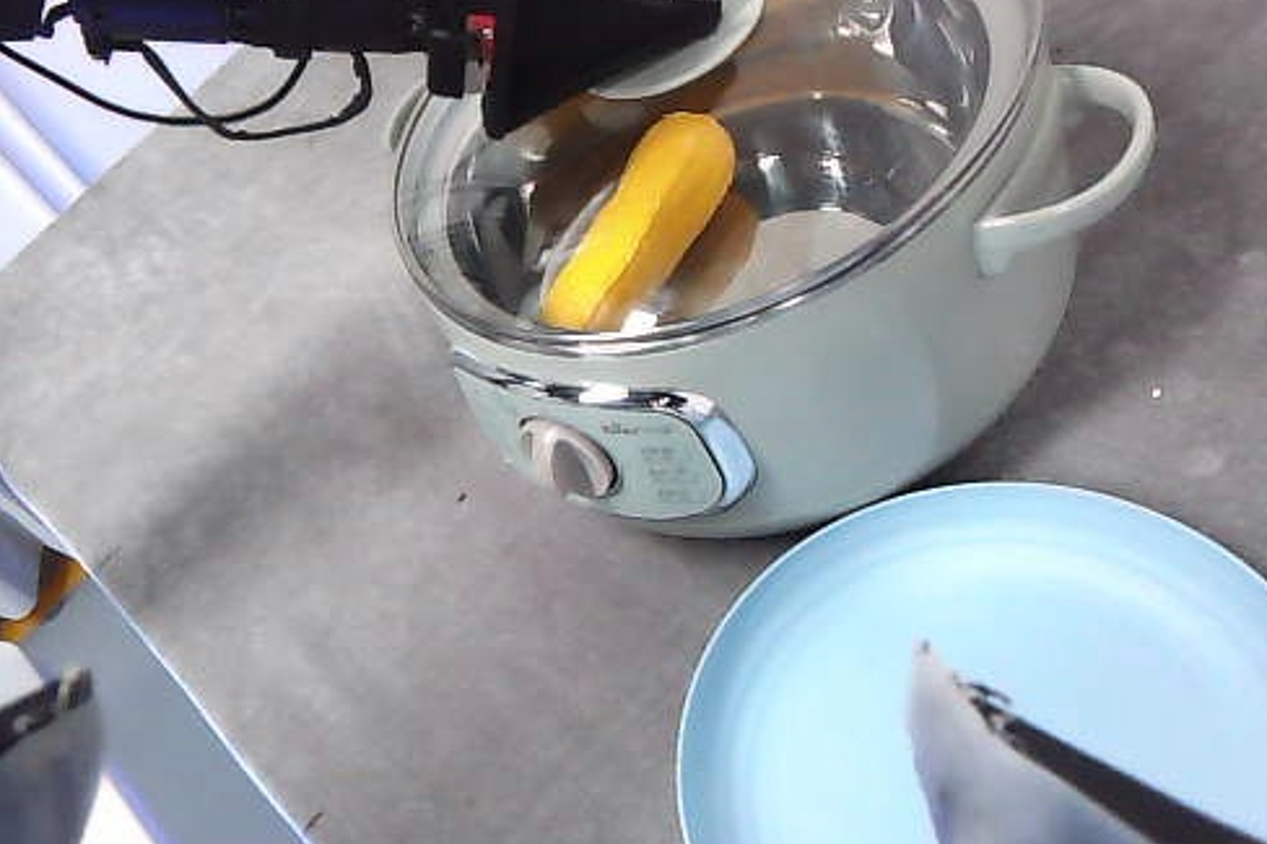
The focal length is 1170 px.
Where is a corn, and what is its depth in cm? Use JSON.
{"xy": [637, 222], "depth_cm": 47.8}
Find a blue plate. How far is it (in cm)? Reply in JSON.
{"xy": [860, 754], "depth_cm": 40.2}
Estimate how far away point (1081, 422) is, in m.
0.44
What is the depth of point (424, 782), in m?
0.47
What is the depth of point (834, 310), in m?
0.36
